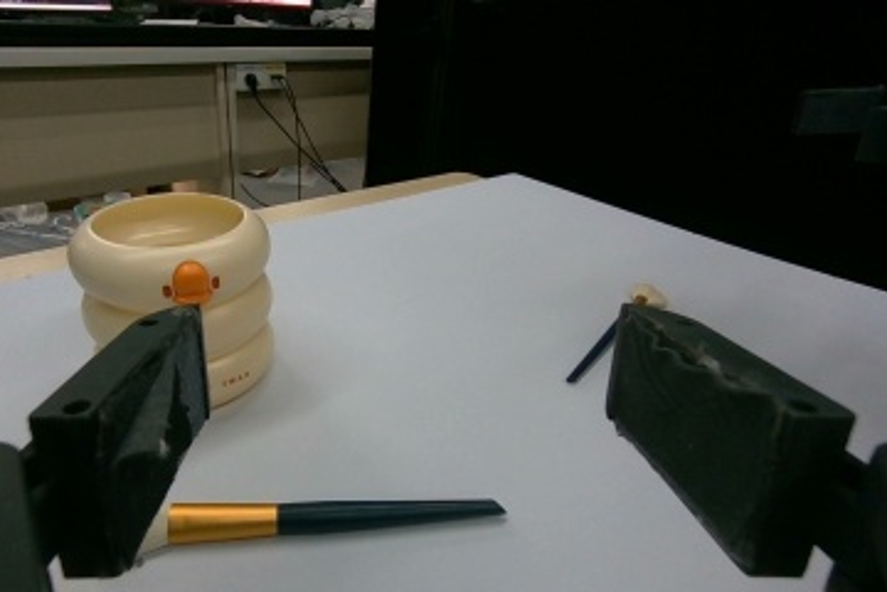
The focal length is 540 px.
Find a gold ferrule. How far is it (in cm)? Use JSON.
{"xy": [203, 524], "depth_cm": 22.4}
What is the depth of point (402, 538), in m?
0.233
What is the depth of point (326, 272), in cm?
45.3
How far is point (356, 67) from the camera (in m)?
1.840
